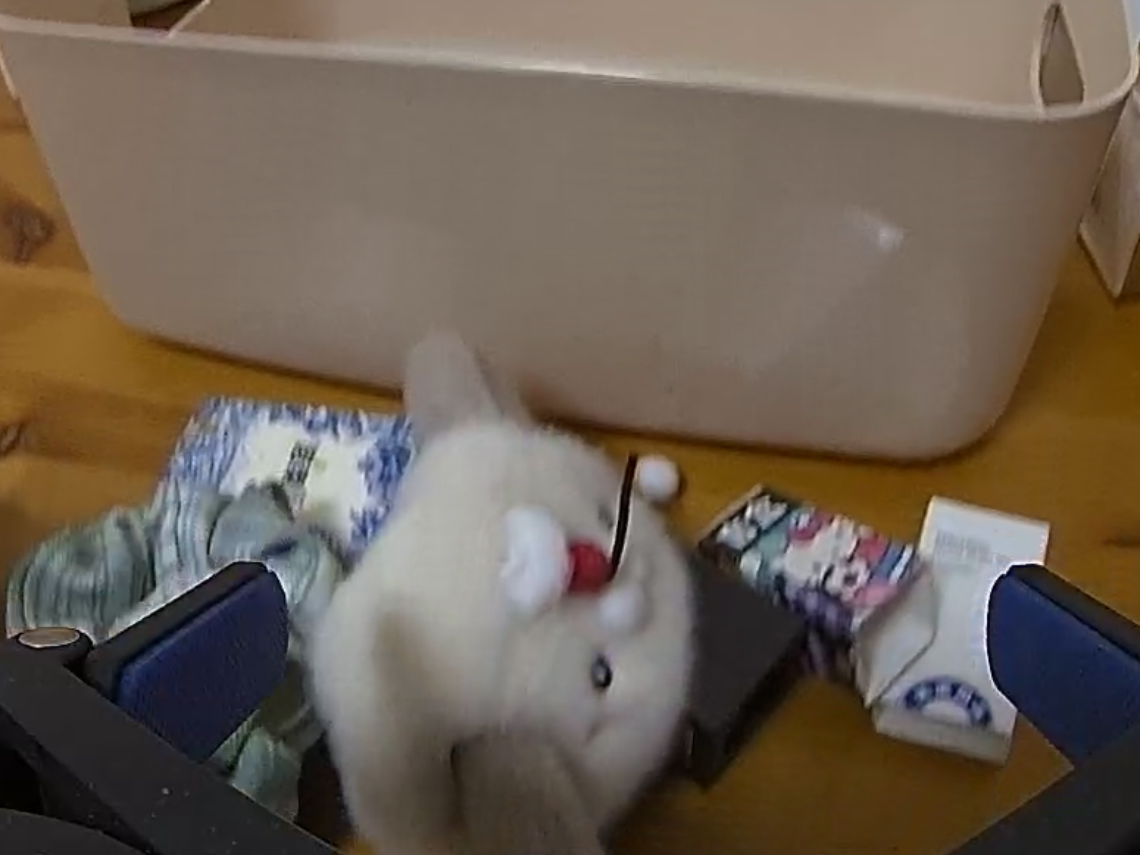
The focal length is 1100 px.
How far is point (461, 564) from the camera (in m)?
0.184
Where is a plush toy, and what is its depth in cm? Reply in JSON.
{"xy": [517, 655], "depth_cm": 17.8}
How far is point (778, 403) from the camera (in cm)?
27.0
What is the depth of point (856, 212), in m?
0.221
